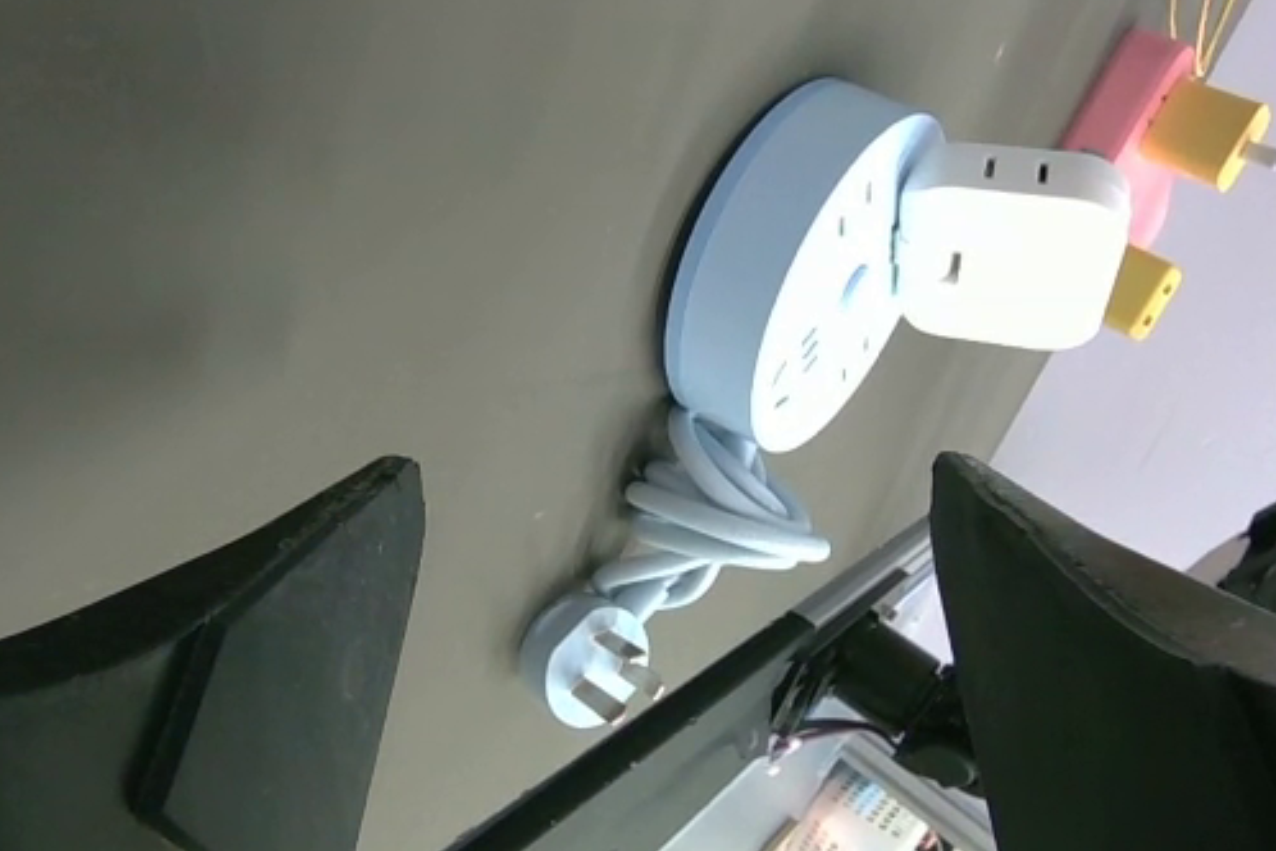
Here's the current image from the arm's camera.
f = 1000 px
From the camera, how far is the pink socket block (mm)?
488 millimetres

How wide is the plug at pixel <582, 657> where the fingers would close on it (mm)?
37 millimetres

